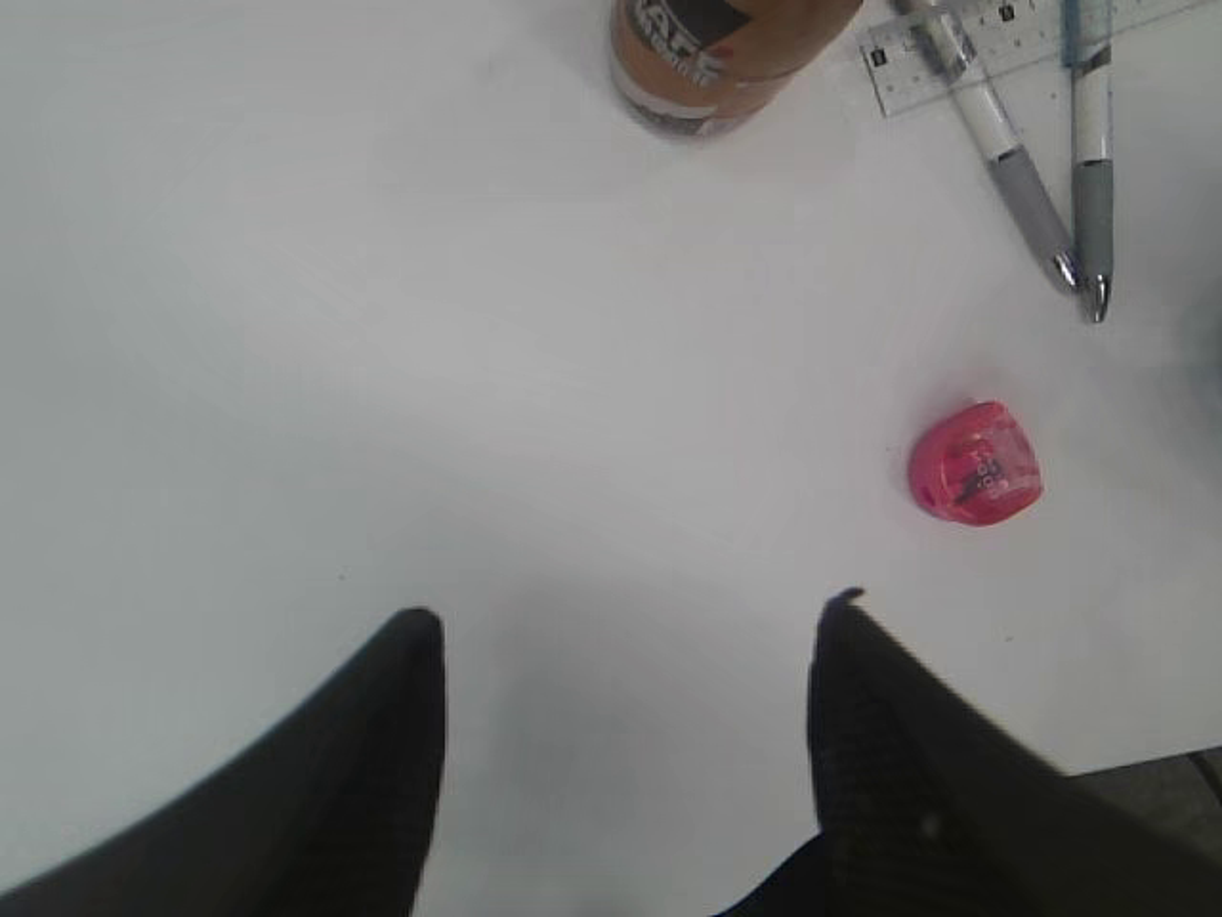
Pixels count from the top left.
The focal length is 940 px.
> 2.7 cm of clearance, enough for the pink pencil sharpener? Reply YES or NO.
NO
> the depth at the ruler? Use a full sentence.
In this image, the depth of the ruler is roughly 32.6 cm.
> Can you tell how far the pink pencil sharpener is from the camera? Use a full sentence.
The camera is separated from the pink pencil sharpener by 31.8 cm.
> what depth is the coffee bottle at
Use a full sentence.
From the lens, the coffee bottle is about 25.3 cm away.
